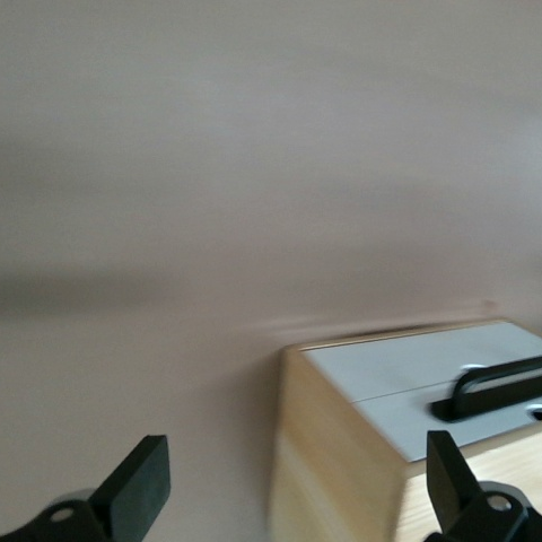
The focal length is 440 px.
The axial distance from the jaws to the handle at [463, 405] is 19.4 cm.
The lateral correction needed for the handle at [463, 405] is to the right.
